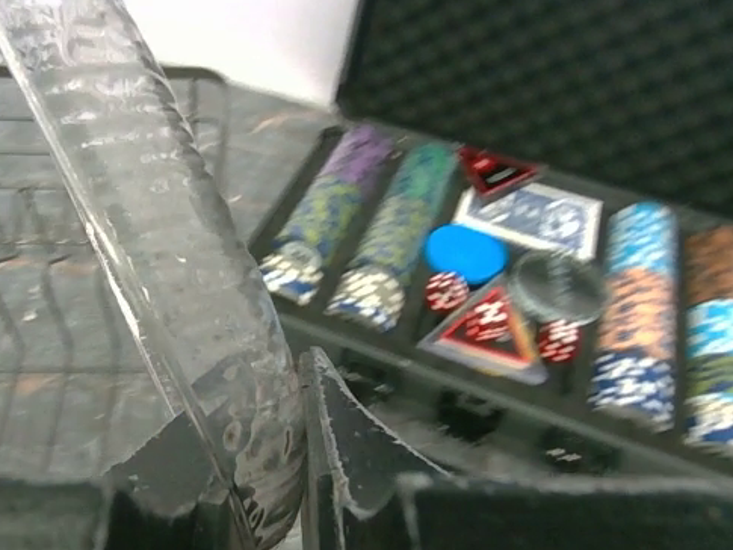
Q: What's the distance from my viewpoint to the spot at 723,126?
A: About 49cm.
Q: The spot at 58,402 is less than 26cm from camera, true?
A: No.
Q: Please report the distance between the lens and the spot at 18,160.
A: About 53cm.
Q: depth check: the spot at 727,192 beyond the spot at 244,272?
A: Yes.
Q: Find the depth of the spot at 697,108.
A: About 49cm.
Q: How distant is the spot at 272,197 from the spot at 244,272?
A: About 45cm.
